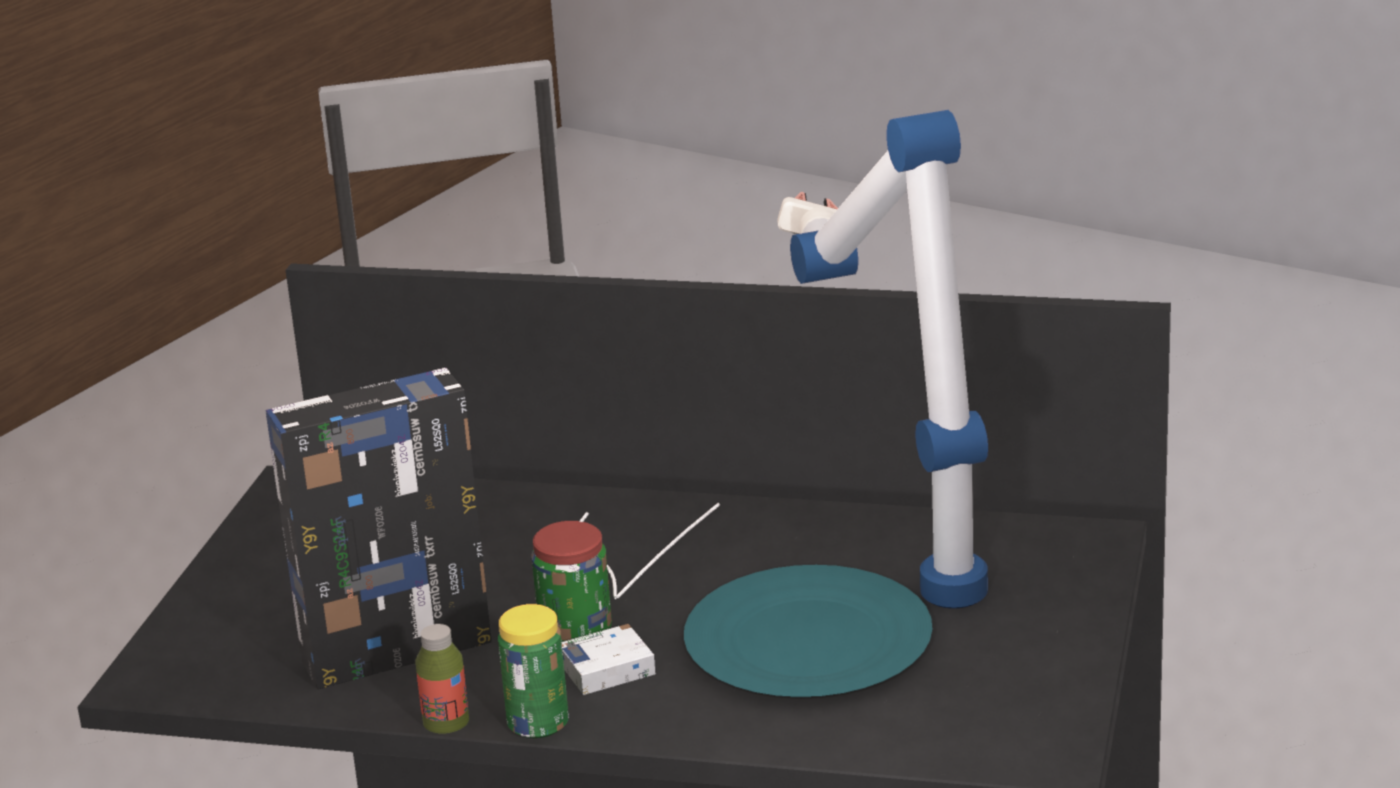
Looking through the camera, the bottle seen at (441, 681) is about 2.7 metres away.
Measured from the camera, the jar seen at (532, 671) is 2.6 metres away.
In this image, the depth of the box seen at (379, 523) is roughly 2.7 metres.
